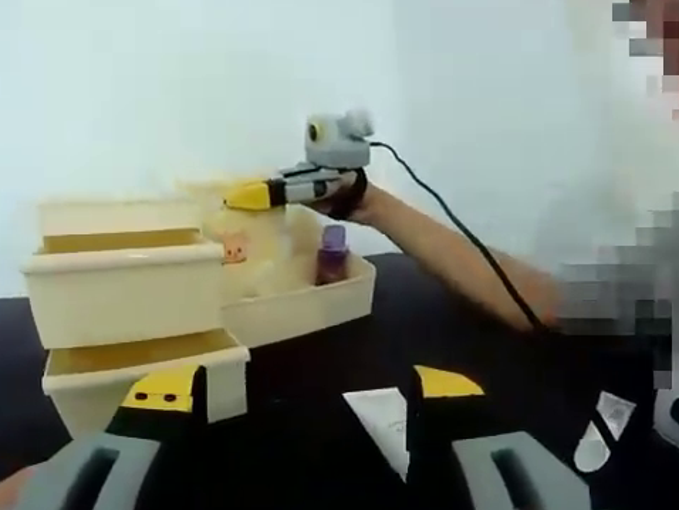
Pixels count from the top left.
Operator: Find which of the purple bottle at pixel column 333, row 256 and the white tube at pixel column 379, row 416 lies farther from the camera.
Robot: purple bottle
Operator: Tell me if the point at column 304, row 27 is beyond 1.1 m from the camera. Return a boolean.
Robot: false
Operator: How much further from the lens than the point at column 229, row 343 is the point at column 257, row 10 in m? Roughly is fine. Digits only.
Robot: 0.23
